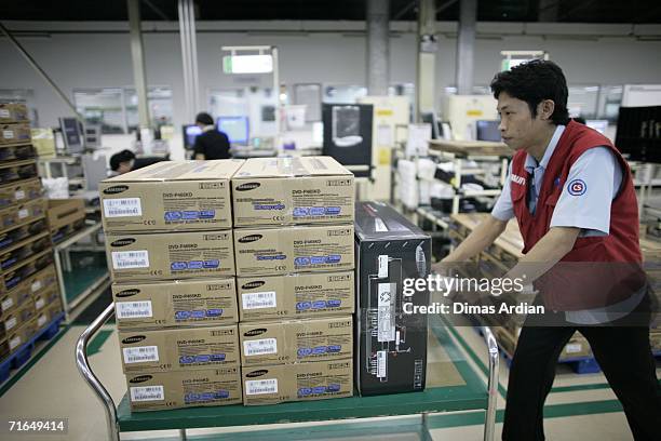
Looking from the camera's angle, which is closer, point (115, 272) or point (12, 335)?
point (115, 272)

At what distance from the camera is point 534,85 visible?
4.38ft

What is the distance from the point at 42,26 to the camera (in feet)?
31.1

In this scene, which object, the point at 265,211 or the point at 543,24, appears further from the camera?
the point at 543,24

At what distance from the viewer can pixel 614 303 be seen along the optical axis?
4.81 feet

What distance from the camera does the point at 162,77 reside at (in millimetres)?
9859

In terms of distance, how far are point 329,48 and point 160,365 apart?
385 inches

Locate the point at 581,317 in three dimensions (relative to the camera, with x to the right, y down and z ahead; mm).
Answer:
(864, 333, 1484)

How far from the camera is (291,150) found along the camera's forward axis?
23.7ft

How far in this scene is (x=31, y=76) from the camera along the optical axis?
31.7 feet

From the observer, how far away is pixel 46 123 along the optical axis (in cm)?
977

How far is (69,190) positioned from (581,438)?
559 centimetres

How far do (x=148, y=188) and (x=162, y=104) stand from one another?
390 inches

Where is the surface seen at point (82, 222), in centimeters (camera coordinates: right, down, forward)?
(-222, 1, 386)

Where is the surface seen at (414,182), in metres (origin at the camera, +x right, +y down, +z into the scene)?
(1.02, -0.47, 5.23)

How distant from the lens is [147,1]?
880 centimetres

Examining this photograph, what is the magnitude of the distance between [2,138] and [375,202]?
2500 mm

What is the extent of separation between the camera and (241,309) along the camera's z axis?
1.25 metres

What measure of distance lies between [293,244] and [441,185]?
4054 mm

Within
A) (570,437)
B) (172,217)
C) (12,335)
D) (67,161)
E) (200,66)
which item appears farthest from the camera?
(200,66)

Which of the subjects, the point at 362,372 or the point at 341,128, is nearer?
the point at 362,372

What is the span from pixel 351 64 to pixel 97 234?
7114mm

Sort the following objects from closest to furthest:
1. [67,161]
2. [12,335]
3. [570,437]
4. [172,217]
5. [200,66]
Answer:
[172,217] → [570,437] → [12,335] → [67,161] → [200,66]
